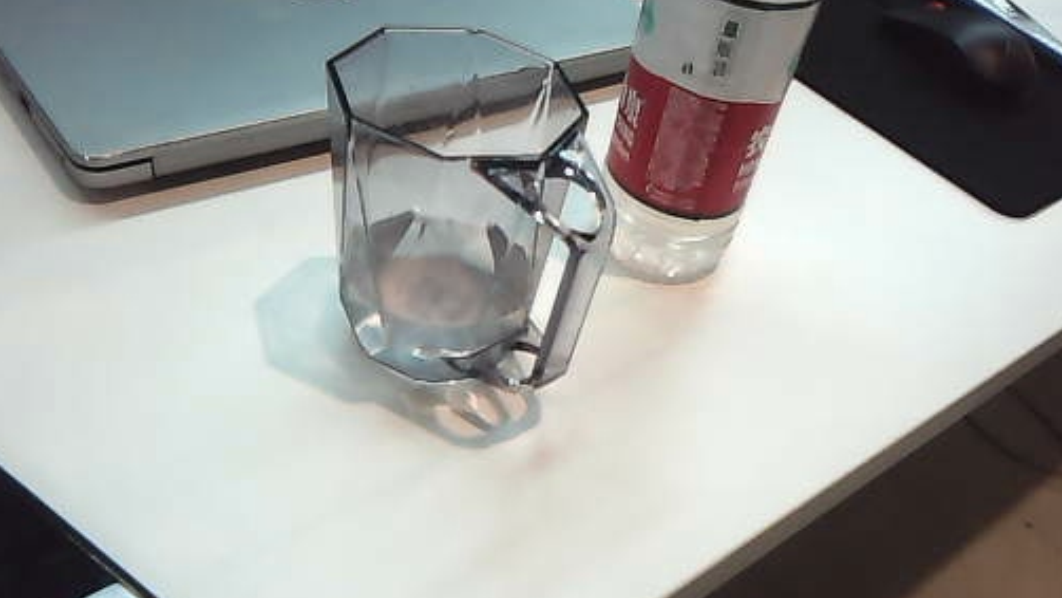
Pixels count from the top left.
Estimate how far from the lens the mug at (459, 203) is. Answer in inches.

Roughly 11.2 inches

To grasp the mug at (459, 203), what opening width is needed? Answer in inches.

Roughly 3.5 inches

